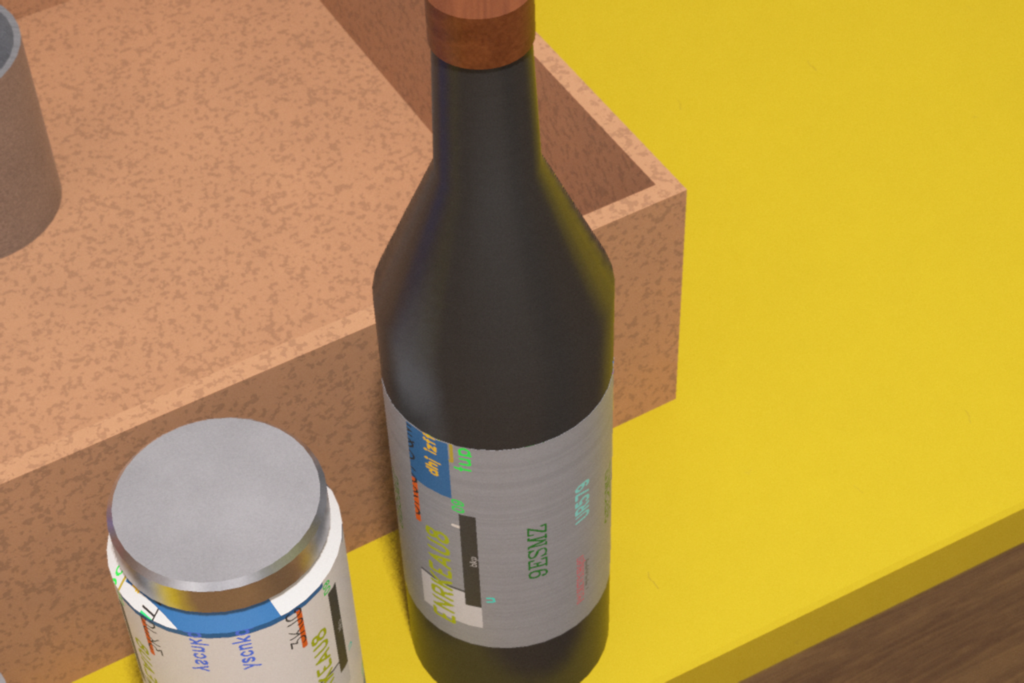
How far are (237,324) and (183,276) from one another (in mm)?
41

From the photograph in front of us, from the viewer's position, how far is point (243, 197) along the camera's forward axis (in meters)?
0.905

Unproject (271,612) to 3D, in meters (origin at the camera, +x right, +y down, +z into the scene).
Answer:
(-0.075, 0.084, 0.603)

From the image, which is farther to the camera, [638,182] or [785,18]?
[785,18]

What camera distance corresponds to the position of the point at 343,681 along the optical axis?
65.9 cm

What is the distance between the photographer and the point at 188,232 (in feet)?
2.921

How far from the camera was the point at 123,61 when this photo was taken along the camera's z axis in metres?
0.976

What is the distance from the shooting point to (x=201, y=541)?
0.600 meters

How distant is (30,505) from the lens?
2.152ft

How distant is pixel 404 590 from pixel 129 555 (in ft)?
0.583

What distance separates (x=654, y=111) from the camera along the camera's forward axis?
94.3 cm

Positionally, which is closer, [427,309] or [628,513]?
[427,309]

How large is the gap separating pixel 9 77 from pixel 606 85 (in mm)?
291

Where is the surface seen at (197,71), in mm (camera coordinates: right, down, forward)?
(-157, -135, 969)

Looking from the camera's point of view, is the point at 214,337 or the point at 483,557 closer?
the point at 483,557

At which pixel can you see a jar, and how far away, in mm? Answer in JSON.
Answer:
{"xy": [232, 559], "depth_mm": 595}

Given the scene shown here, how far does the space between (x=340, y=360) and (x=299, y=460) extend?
3.01 inches

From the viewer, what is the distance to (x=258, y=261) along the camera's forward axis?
876 mm
